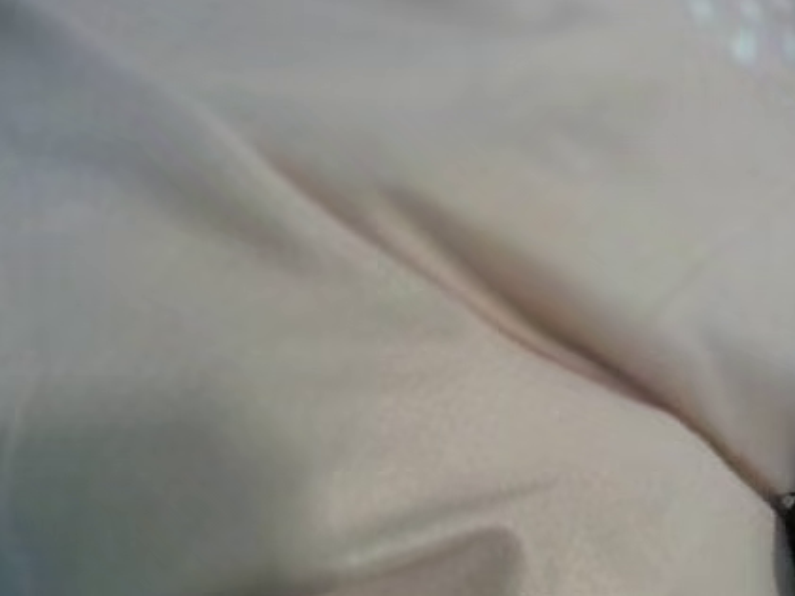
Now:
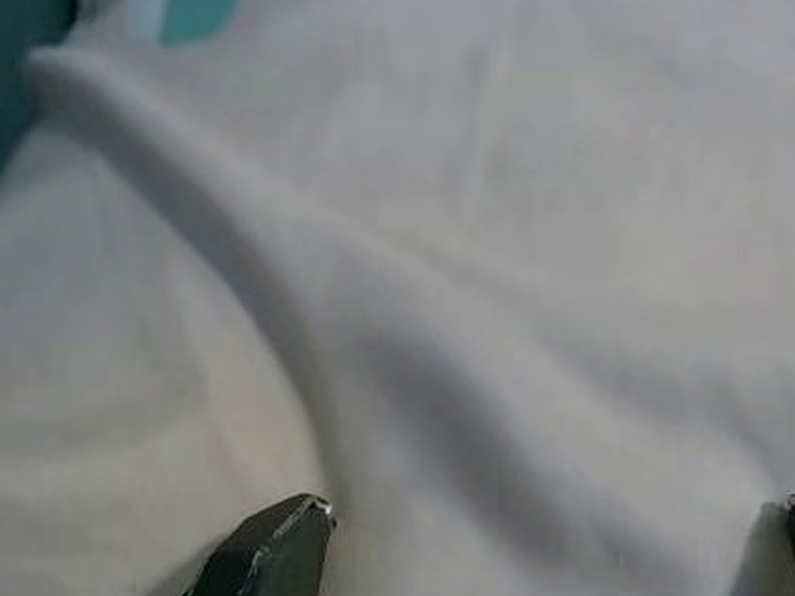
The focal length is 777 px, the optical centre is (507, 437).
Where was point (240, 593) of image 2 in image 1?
on the gripper
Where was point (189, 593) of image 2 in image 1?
on the gripper
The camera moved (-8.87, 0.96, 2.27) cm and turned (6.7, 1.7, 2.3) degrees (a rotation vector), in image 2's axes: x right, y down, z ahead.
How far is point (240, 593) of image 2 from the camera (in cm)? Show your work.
In image 1: it moves with the camera, so can't triangulate
Depth by eye ≈ 7.9 cm
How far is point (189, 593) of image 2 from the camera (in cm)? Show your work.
In image 1: it moves with the camera, so can't triangulate
Depth by eye ≈ 8.1 cm
